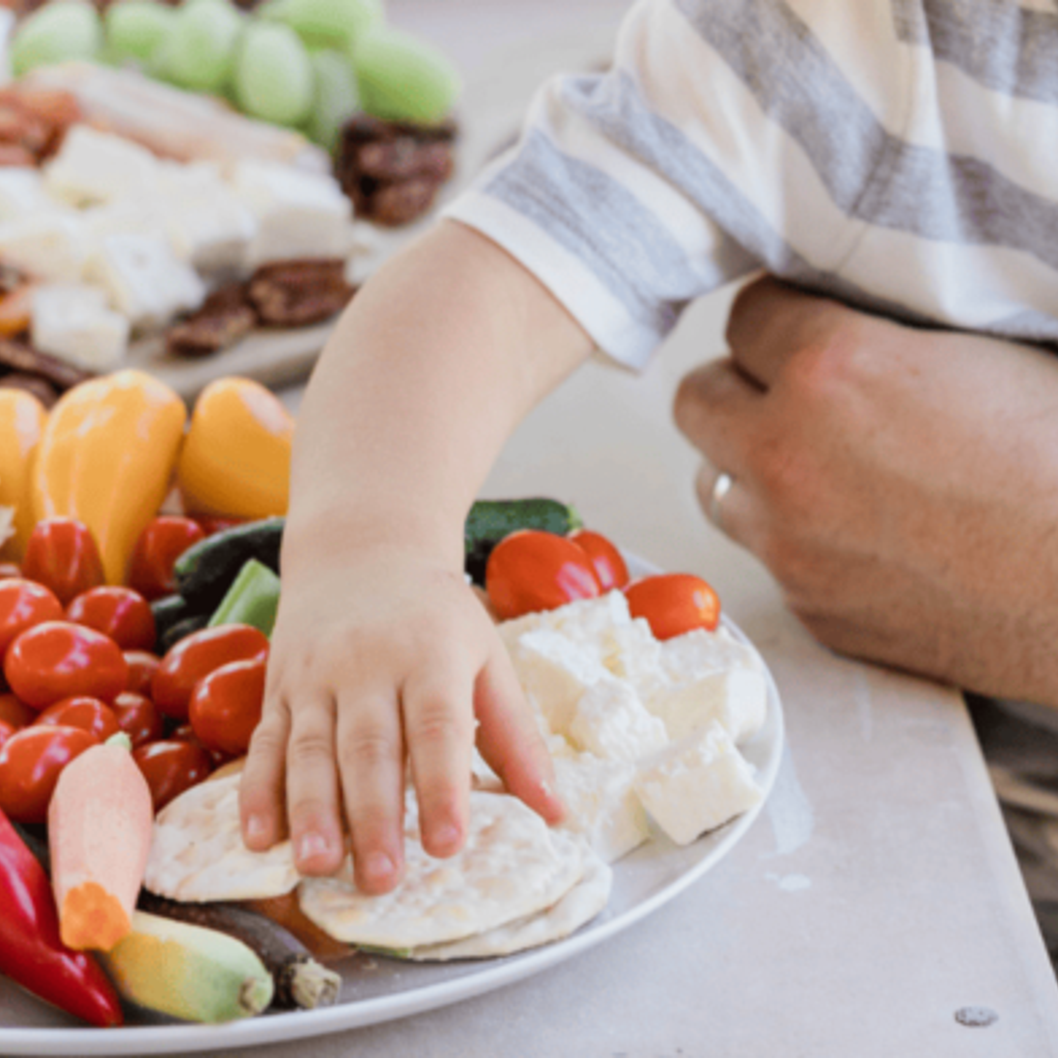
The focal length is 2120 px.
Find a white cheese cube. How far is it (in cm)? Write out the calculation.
Position in the image: (697, 786)
Edge pixels: (649, 816), (746, 759)
Size in the image = sqrt((746 - 649)^2 + (816 - 759)^2) = 113 px
Actual size ≈ 2.6 cm
Distance = focal length * actual size / size in the image = 2120 * 2.6 / 113 = 48.8 cm
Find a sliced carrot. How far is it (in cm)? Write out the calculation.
Position in the image: (98, 846)
Edge pixels: (93, 948), (106, 746)
Size in the image = sqrt((106 - 93)^2 + (948 - 746)^2) = 202 px
Actual size ≈ 4.3 cm
Distance = focal length * actual size / size in the image = 2120 * 4.3 / 202 = 45.1 cm
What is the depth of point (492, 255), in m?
0.583
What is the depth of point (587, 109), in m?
0.595
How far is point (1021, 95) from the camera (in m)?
0.566
